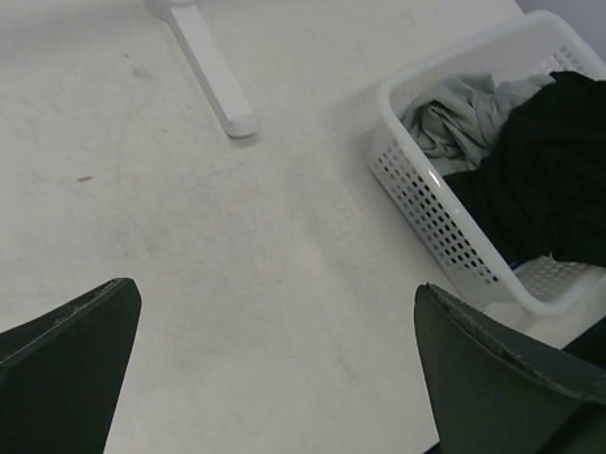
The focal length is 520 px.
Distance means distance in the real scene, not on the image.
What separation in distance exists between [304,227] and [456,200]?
5.72 inches

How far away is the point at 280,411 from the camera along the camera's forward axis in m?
0.426

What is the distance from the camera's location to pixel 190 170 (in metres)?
0.482

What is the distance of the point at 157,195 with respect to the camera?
1.508ft

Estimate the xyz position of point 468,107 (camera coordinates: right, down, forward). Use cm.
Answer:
(16.2, -11.7, 50.9)

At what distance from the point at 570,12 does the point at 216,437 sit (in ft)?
2.639

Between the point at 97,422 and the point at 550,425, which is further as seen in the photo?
the point at 97,422

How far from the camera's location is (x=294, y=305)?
1.538ft

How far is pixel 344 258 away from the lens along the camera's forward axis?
1.668ft

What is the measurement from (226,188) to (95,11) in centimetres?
22.7

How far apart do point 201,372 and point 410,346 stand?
20.5cm

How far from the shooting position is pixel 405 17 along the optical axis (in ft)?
2.276

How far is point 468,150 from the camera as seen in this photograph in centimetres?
51.7

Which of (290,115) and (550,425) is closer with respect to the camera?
(550,425)

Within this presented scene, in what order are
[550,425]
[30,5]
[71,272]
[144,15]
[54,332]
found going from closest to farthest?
[550,425] → [54,332] → [71,272] → [30,5] → [144,15]

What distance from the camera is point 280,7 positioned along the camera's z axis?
612 mm

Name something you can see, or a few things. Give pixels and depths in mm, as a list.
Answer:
- white perforated plastic basket (451, 222): 467 mm

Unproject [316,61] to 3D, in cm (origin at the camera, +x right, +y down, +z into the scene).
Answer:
(1.6, -19.2, 59.9)
